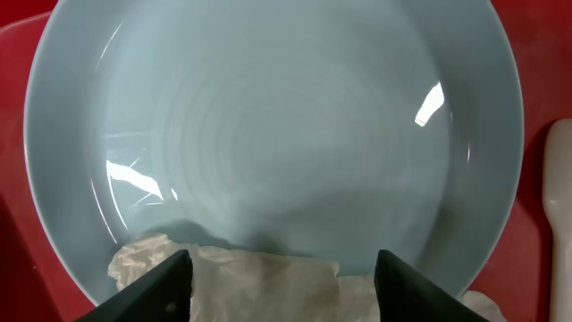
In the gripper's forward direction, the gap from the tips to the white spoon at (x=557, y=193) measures 44mm.
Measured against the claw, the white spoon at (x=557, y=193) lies right.
